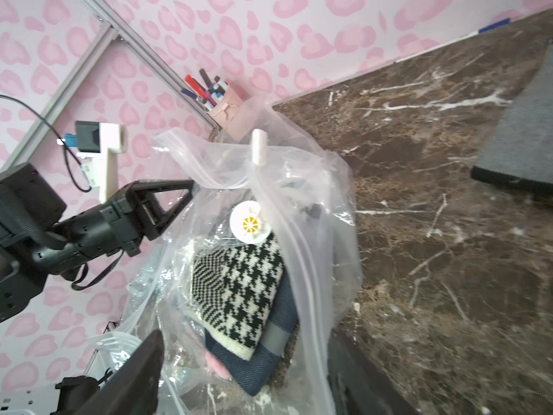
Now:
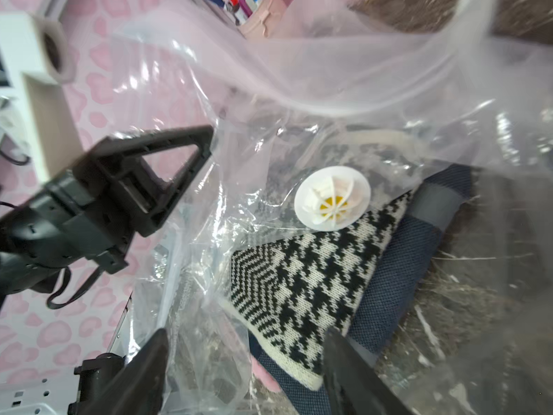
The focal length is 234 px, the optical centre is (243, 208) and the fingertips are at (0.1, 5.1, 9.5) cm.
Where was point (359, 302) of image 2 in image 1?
[274, 294]
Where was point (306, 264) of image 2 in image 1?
[241, 272]
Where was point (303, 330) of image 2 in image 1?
[238, 316]
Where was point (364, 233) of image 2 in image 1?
[274, 249]
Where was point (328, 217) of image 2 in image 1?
[247, 230]
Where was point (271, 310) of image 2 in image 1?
[218, 307]
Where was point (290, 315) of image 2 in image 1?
[231, 307]
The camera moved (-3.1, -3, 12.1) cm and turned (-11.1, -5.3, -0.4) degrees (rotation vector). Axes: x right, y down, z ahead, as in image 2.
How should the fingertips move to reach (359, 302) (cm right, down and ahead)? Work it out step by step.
Same point in image 1: (274, 294)
Lens distortion: small
Corrected for the turn = (274, 294) rotated by (11.1, 5.3, 0.4) degrees = (294, 247)
Disparity in x = 294 - 359 = -65 px
Pixels from centre = 294 - 243 = 51 px
Depth = (focal length * move right - pixels from centre * move ahead) / disparity = (234 * (-3.1) - 51 * 12.1) / (-65) = (-725.4 - 617.1) / (-65) = -1342.5 / (-65) = 20.7 cm
Right of the camera: about 10.2 cm
Down from the camera: about 7.6 cm
From the fingertips = (right, down, depth) - fingertips = (10.2, 7.6, 20.7) - (0.1, 5.1, 9.5) = (10.1, 2.5, 11.2) cm
Is that point where the fingertips would close? no
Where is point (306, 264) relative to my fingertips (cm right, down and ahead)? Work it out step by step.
Same point in image 1: (241, 272)
Lens distortion: small
Corrected for the turn = (241, 272) rotated by (11.1, 5.3, 0.4) degrees = (262, 225)
Disparity in x = 262 - 306 = -44 px
Pixels from centre = 262 - 243 = 19 px
Depth = (focal length * move right - pixels from centre * move ahead) / disparity = (234 * (-3.1) - 19 * 12.1) / (-44) = (-725.4 - 229.9) / (-44) = -955.3 / (-44) = 21.7 cm
Right of the camera: about 5.8 cm
Down from the camera: about 4.8 cm
From the fingertips = (right, down, depth) - fingertips = (5.8, 4.8, 21.7) - (0.1, 5.1, 9.5) = (5.7, -0.3, 12.2) cm
Is that point where the fingertips would close? no
